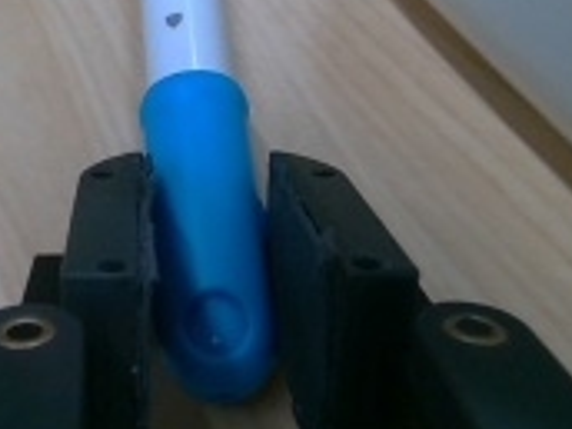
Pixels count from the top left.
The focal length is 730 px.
Let me check the distance from the spot at (493, 131) to the spot at (507, 244). Give it in metres. 0.022 meters.
Find the distance between the spot at (58, 108) and the camera. Give it in metres. 0.122 meters.
Checking: how far is the spot at (493, 131) from my camera right now (metres)? 0.134 meters.
Which is nearer to us in this shot, the spot at (294, 167) or the spot at (507, 244)? The spot at (294, 167).
Give me the depth of the spot at (84, 251). Give it in metres. 0.071 meters.
Tell me how far into the scene the spot at (51, 327) sits, measured from the camera. Give it in metres. 0.065 meters.
How far does the camera sit from the spot at (51, 347) (metres)? 0.062 meters.
